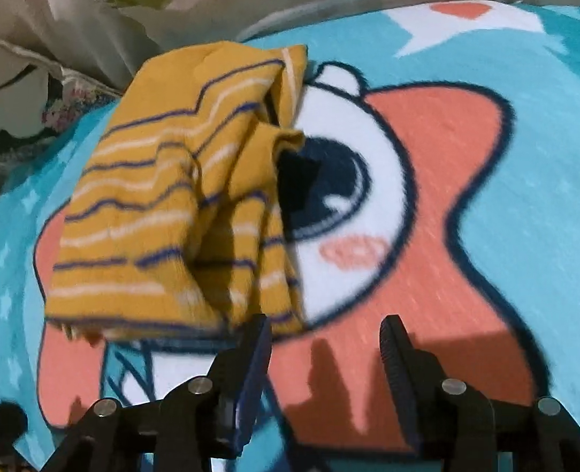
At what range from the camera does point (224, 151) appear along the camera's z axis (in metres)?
0.18

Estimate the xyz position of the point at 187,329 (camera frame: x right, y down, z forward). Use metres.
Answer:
(-0.054, 0.048, 0.162)

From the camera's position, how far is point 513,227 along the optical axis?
0.508 feet

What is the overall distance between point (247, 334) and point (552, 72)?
27.8cm

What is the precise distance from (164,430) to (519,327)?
0.534 feet

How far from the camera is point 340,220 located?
200mm

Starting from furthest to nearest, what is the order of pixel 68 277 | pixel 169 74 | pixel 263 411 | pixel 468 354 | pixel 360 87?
1. pixel 169 74
2. pixel 360 87
3. pixel 68 277
4. pixel 263 411
5. pixel 468 354

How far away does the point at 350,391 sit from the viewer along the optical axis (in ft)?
0.52

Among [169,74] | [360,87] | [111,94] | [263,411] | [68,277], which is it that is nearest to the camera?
[263,411]

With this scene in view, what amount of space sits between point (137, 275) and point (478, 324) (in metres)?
0.19

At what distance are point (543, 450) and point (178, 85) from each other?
0.30m

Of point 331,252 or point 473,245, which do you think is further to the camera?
point 331,252

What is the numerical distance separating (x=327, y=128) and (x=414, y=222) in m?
0.10

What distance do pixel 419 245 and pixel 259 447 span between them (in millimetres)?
148

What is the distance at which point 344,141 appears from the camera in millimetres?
223

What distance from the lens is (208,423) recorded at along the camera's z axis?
0.237 ft

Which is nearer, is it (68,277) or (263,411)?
(263,411)

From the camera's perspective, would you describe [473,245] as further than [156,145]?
No

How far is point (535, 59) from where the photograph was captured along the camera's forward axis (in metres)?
0.18

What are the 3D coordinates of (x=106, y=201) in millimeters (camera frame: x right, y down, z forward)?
(-123, -23, 195)

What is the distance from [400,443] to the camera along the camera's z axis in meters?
0.14

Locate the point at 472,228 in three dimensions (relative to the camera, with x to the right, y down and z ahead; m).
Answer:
(0.102, -0.004, 0.166)

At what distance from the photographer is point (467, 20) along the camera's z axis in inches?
8.75
